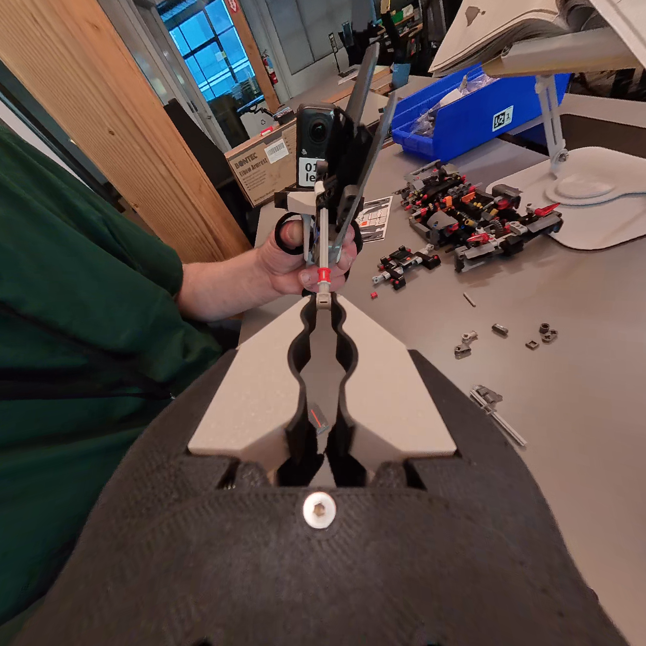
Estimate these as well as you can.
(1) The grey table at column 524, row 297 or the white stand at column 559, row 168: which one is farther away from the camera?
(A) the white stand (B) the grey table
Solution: A
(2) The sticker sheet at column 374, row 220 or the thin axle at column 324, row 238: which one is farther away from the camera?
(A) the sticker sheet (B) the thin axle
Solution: A
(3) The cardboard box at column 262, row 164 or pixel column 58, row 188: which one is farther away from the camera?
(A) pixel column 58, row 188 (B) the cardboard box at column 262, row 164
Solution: B
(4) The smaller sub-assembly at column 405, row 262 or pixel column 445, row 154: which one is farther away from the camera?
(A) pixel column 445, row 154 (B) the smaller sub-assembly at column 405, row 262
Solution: A
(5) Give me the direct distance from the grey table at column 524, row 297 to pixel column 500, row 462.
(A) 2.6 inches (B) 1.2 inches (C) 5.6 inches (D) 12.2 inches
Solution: D
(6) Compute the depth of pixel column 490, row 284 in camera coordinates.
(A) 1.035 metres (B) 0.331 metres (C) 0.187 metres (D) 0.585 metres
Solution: B
